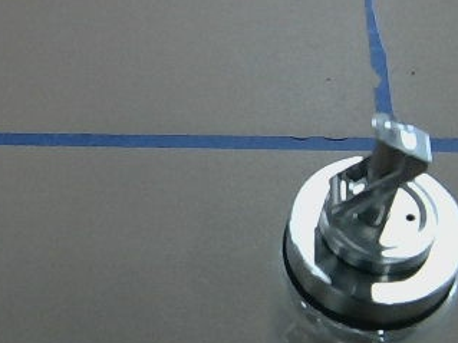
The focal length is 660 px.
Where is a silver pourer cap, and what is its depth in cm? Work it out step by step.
Position in the image: (375, 234)
Opposite edges: (320, 169), (444, 298)
Apparent size = sqrt((444 - 320)**2 + (298 - 169)**2) = 179 px
Actual size ~ 5.2 cm
Depth = focal length * actual size / apparent size = 660 * 5.2 / 179 = 19.2 cm
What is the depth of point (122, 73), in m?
0.45
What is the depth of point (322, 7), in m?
0.47
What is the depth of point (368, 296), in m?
0.19
